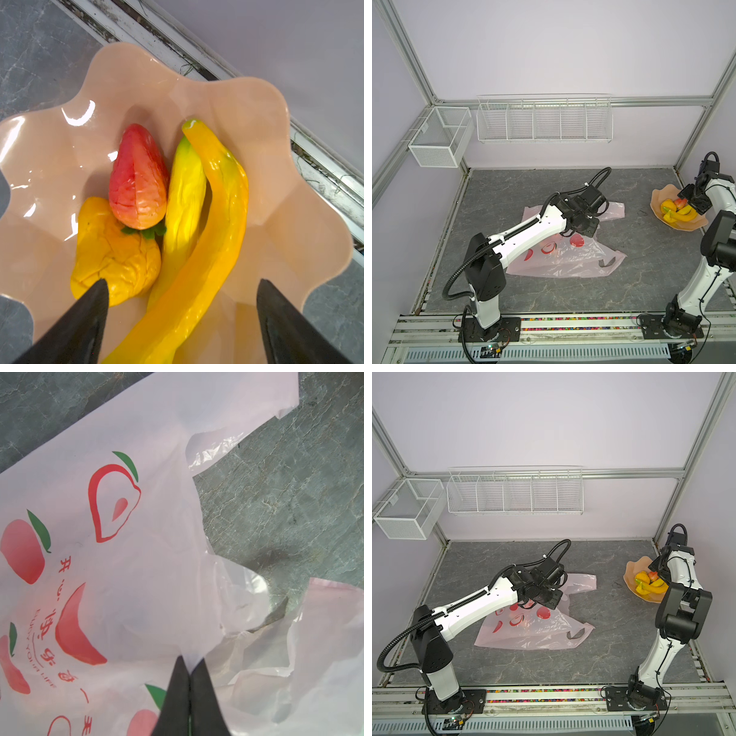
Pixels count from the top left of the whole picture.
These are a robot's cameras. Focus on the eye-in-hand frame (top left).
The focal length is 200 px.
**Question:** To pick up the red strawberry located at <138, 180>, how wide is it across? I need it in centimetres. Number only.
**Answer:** 4.3

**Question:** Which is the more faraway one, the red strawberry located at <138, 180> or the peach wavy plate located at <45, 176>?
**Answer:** peach wavy plate

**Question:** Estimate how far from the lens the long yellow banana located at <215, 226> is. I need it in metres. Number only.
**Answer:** 0.145

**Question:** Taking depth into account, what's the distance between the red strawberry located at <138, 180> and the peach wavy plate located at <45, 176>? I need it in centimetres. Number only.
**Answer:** 8.5

